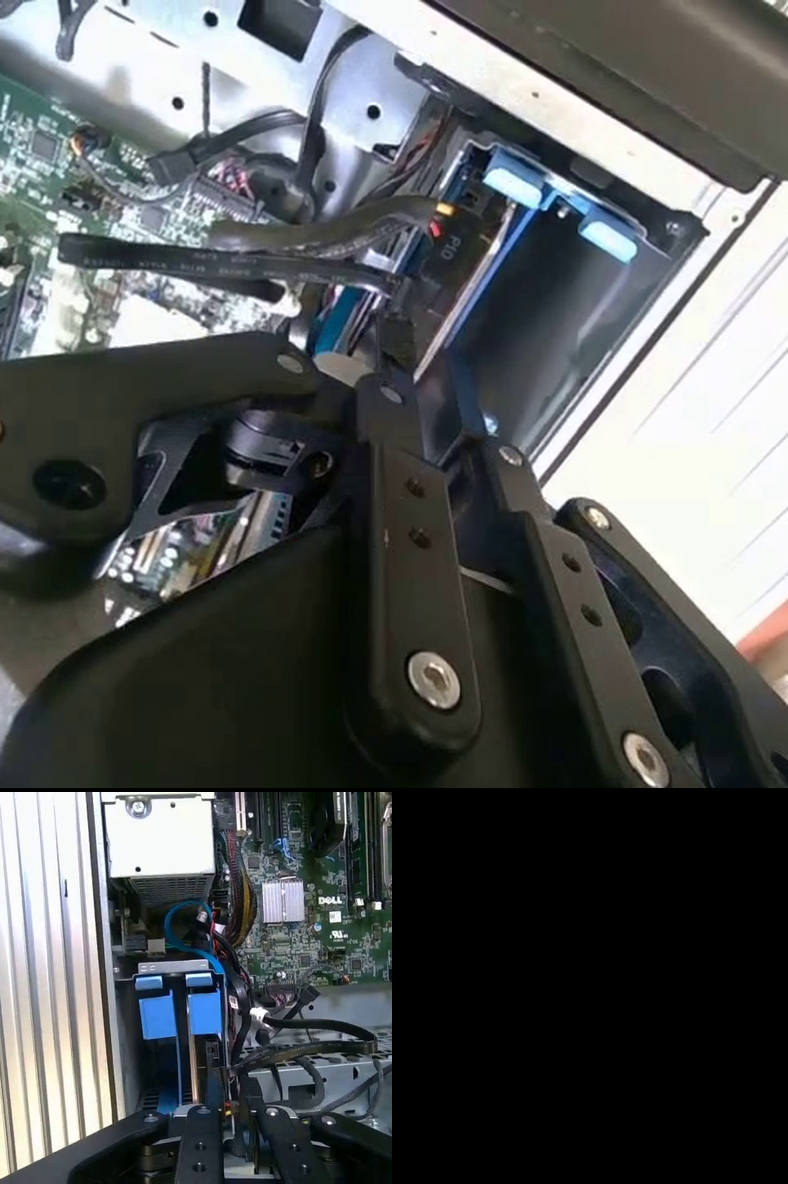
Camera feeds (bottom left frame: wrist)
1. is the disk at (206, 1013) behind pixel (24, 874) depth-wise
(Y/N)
N
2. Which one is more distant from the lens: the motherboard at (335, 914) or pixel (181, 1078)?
The motherboard at (335, 914)
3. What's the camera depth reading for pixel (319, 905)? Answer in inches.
13.4 inches
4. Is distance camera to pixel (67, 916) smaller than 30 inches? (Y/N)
Y
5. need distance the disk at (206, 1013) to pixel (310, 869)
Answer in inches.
8.9 inches
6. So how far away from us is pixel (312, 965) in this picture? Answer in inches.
13.6 inches
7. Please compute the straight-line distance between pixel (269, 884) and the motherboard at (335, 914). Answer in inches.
3.2 inches
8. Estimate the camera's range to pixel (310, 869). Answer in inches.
13.3 inches
